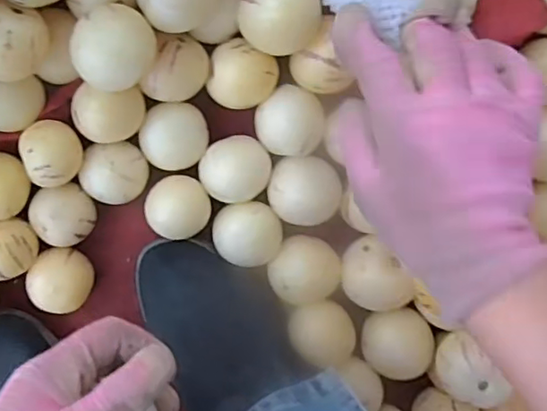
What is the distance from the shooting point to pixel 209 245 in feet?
1.430

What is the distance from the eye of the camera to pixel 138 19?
34.6cm

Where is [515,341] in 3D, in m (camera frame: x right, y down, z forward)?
(0.107, 0.060, 0.301)

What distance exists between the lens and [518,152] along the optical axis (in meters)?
0.309

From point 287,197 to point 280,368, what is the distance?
0.122 m

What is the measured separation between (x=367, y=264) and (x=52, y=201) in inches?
8.77

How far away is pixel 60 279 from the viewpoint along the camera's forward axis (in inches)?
16.09

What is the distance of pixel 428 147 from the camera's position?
0.984 feet

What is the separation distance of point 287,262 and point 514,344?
0.172 metres

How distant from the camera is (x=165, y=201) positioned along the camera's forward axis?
40.7cm

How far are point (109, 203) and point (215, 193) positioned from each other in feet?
0.249

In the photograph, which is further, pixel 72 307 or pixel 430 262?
pixel 72 307

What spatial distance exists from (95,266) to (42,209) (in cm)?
6.5

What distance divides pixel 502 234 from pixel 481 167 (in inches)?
1.26

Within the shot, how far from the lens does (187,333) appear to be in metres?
0.430

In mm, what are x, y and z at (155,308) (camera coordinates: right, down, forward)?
(-89, 75, 433)

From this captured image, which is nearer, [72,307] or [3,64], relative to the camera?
[3,64]

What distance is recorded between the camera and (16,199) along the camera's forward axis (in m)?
0.388

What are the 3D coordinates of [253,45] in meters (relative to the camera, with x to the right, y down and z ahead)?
(-0.015, -0.106, 0.382)

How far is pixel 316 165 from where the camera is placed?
421 millimetres
